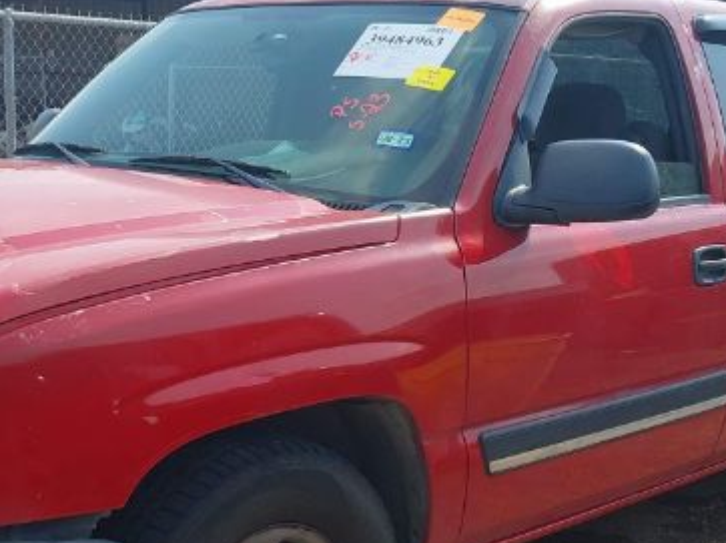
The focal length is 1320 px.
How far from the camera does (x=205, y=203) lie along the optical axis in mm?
3136

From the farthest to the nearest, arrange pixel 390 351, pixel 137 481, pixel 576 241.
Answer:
pixel 576 241
pixel 390 351
pixel 137 481

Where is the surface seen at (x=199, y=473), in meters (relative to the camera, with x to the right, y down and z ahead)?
(-0.34, 0.42, 2.67)

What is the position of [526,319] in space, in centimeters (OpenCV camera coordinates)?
(41, 12, 335)

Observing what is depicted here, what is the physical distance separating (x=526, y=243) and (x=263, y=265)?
860 millimetres

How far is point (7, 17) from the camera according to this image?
7.61 meters

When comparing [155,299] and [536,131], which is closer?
[155,299]

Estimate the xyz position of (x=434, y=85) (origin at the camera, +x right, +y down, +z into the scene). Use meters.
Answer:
(0.18, -0.49, 3.51)

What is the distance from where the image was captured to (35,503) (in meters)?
2.39

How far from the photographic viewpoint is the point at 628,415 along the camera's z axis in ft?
12.3

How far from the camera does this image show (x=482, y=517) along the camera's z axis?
338 centimetres

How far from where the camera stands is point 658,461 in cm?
396

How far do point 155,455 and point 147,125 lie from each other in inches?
63.9

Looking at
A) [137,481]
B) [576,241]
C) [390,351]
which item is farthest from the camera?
[576,241]

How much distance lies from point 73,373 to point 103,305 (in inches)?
6.2

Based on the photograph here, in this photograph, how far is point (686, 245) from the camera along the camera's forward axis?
389 centimetres

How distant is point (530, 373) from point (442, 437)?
0.35 metres

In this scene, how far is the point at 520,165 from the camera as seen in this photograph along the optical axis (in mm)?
3440

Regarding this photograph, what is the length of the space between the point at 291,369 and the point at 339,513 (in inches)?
14.8

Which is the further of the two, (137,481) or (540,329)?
(540,329)

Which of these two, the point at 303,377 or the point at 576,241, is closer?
the point at 303,377

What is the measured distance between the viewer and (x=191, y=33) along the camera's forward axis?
4295 mm

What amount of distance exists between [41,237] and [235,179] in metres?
0.79
